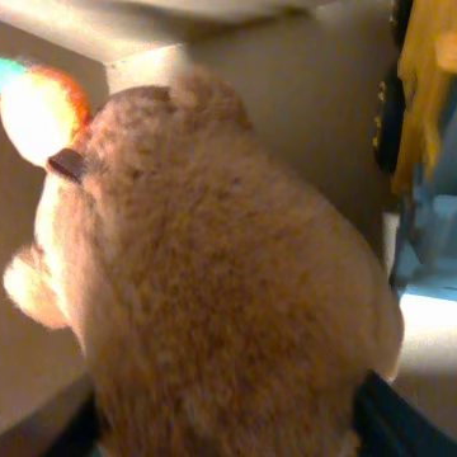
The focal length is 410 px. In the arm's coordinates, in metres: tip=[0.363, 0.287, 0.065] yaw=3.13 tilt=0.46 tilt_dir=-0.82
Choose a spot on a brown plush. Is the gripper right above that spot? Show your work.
Brown plush: pixel (205, 272)
Spot straight below the gripper: (230, 378)
Offset right in the image ≈ 0.002 m
Offset up in the image ≈ 0.029 m
Image right, in the arm's axes = (cos(yaw), sin(yaw)) = (cos(3.13), sin(3.13)) = (-1.000, 0.012)
Image up, in the arm's axes = (-sin(yaw), cos(yaw)) = (-0.012, -1.000)
Move = offset right × image right + offset up × image up = 0.002 × (-1.000, 0.012) + 0.029 × (-0.012, -1.000) = (-0.002, -0.029) m
Goal = tip + move = (0.363, 0.287) + (-0.002, -0.029) = (0.361, 0.258) m
Distance to move = √((-0.002)² + (-0.029)²) = 0.029 m
Lined up (within 0.02 m)? 0.029 ≥ 0.02, so no
